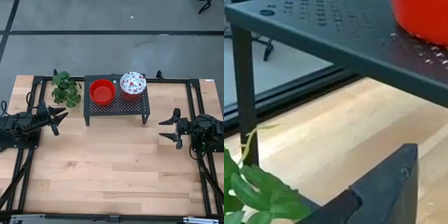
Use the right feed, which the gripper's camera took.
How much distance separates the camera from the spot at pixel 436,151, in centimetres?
38.4 centimetres
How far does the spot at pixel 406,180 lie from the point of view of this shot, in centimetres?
8.2 centimetres
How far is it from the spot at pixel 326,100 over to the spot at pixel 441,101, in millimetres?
289 millimetres
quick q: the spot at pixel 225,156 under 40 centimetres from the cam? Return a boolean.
True
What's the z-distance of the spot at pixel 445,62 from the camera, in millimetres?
210 millimetres
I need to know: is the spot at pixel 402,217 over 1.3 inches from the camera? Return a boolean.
True
